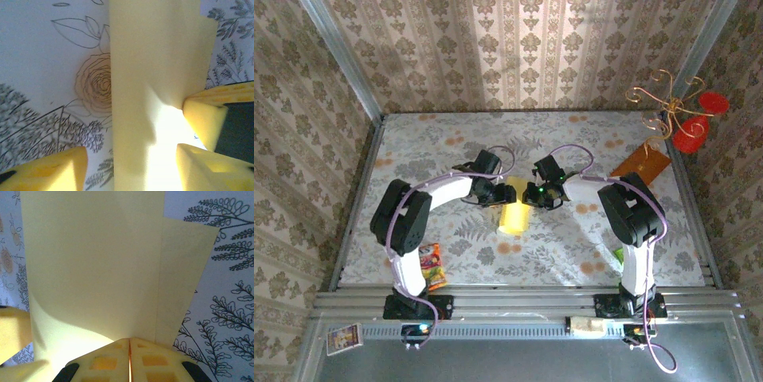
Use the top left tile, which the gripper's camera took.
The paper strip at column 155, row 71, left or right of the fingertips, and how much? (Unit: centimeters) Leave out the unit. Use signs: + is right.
1.7
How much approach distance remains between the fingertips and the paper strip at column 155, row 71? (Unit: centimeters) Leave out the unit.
3.9
